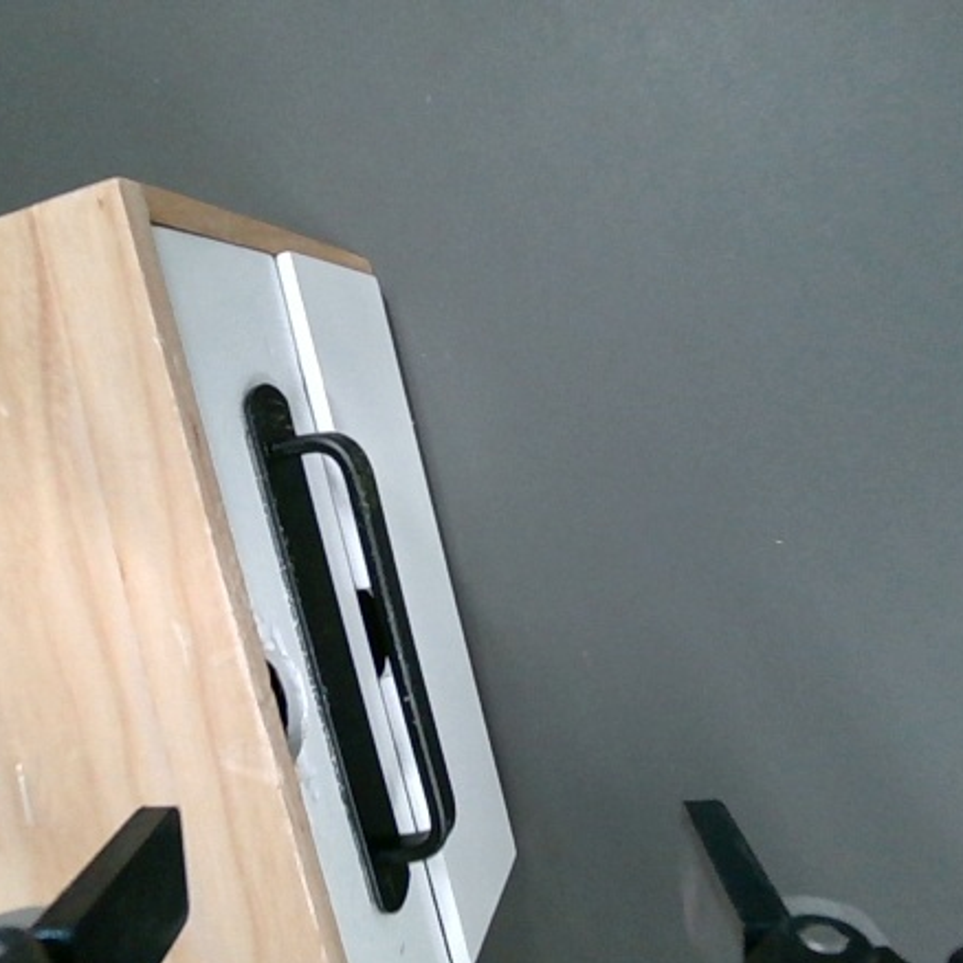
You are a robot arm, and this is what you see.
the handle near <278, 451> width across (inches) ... 1.5
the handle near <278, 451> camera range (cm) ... 30.0
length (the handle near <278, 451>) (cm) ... 16.5
